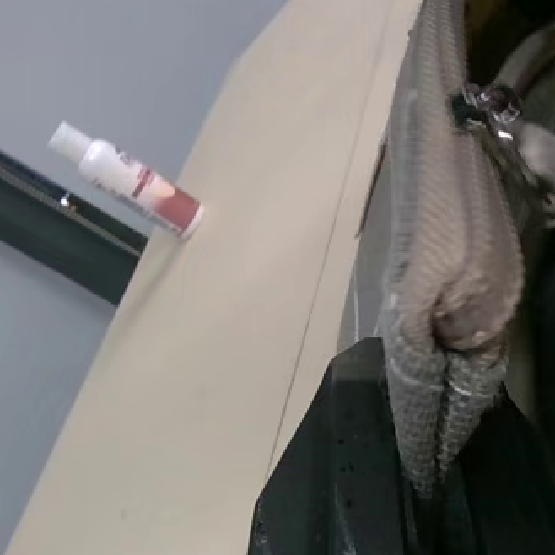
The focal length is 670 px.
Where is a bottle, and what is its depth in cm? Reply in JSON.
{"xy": [110, 169], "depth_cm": 57.6}
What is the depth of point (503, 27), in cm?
10.5
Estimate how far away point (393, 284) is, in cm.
6.2
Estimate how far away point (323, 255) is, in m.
0.345
